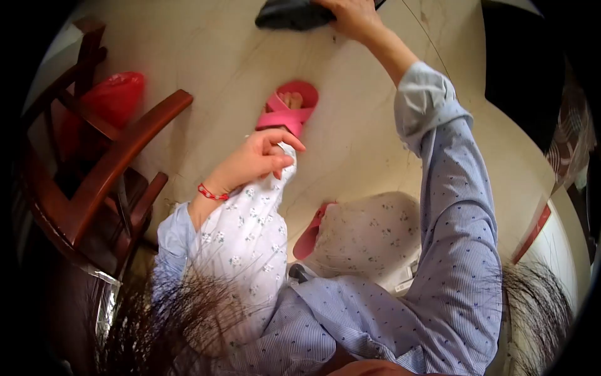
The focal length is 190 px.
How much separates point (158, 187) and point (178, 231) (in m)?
0.443

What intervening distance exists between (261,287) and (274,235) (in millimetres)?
84

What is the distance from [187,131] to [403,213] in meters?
0.565

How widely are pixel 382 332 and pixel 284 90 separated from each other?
0.438m

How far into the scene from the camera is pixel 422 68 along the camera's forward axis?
0.574 ft

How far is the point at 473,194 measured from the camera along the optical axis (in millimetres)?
139

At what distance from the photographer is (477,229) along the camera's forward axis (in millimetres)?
128

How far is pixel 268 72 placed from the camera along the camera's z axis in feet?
1.129

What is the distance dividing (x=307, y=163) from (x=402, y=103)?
14.38 inches

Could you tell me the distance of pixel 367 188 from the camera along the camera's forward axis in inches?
23.49

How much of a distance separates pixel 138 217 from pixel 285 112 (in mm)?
522

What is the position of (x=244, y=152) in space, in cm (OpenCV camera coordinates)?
(-7.9, -5.7, 24.1)

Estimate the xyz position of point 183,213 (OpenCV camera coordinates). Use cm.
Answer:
(-18.2, 2.7, 25.1)

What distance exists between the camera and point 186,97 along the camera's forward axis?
13.23 inches

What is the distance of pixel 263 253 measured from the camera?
0.244 meters

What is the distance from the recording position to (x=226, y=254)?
0.199m

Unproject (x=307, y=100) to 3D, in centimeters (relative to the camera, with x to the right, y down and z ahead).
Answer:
(0.7, -19.8, 36.9)

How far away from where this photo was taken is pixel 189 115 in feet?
1.358
